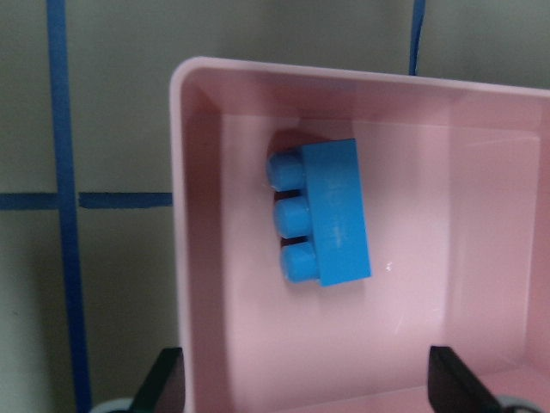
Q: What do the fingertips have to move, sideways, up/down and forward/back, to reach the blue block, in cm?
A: Right by 2 centimeters; up by 4 centimeters; forward by 10 centimeters.
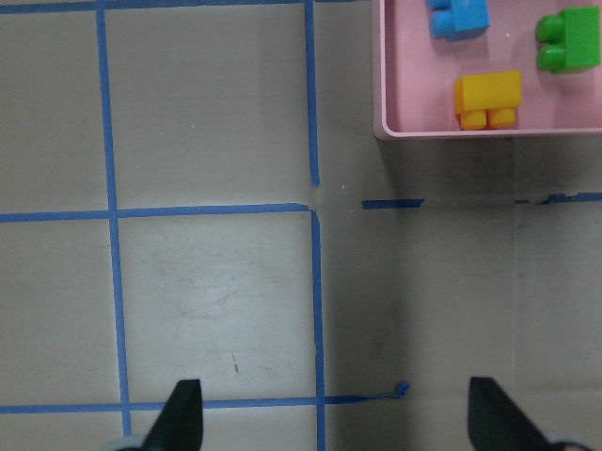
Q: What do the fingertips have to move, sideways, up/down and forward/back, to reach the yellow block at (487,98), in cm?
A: Right by 18 centimeters; up by 16 centimeters; forward by 33 centimeters.
